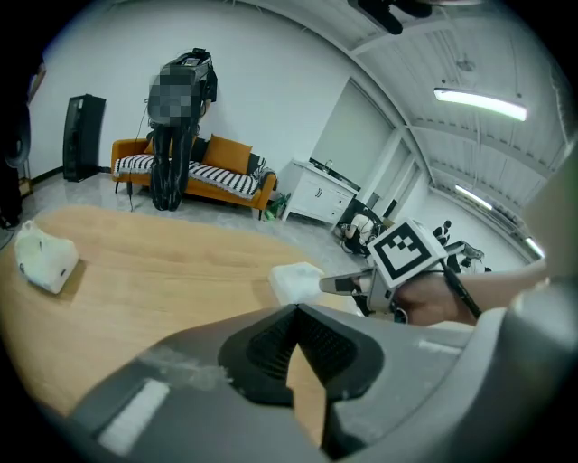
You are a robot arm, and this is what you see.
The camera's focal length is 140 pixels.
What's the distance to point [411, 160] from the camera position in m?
2.42 metres.

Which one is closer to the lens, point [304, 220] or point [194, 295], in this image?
Point [194, 295].

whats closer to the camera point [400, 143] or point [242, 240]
Point [242, 240].

